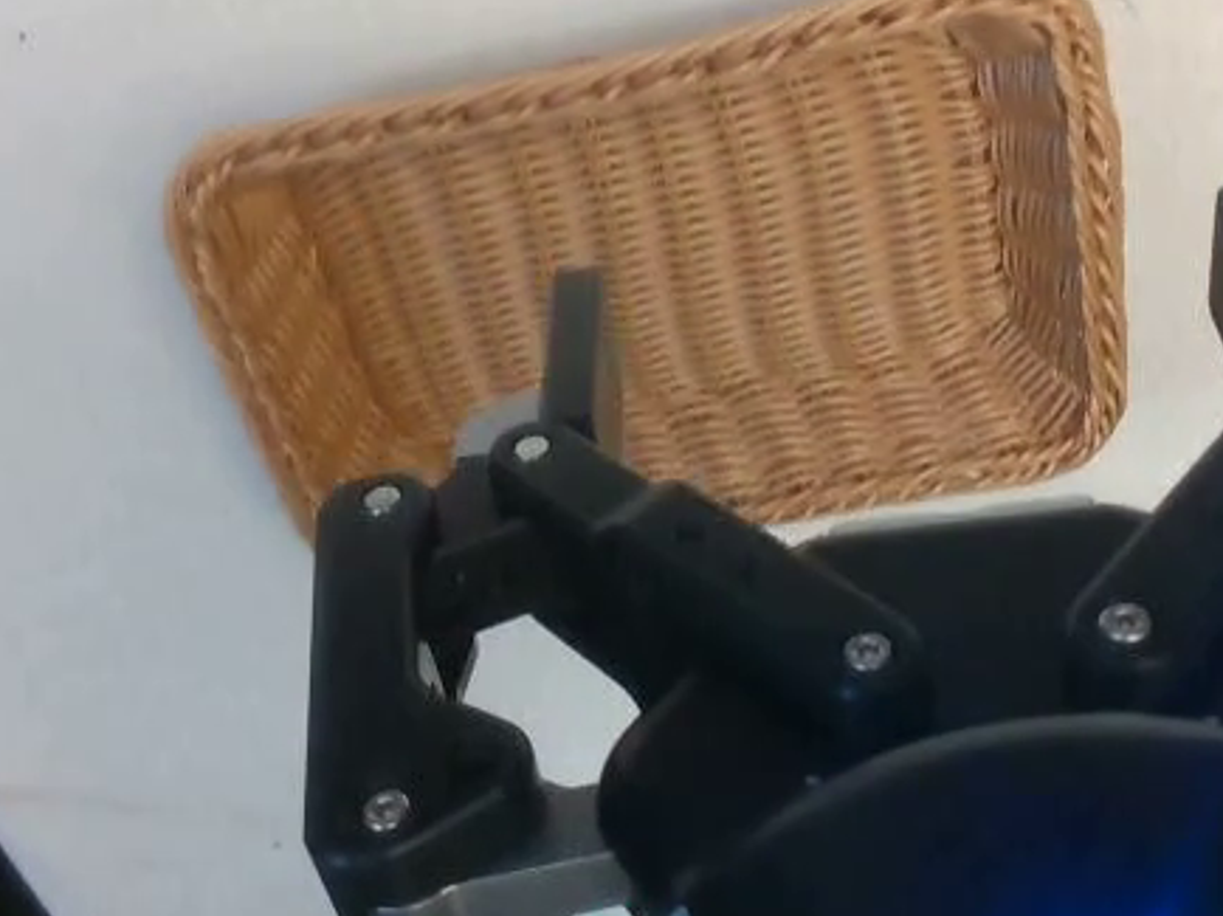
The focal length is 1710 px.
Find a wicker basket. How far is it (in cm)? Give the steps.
Pixel: (846, 204)
Endpoints: (238, 394), (1121, 196)
Span in the image = sqrt((1121 - 238)^2 + (394 - 196)^2) = 905 px
Real span ≈ 29.7 cm
Depth = focal length * real span / span in the image = 1710 * 29.7 / 905 = 56.1 cm
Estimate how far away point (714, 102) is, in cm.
57.6
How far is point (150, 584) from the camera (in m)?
0.71
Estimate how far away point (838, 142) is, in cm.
58.7
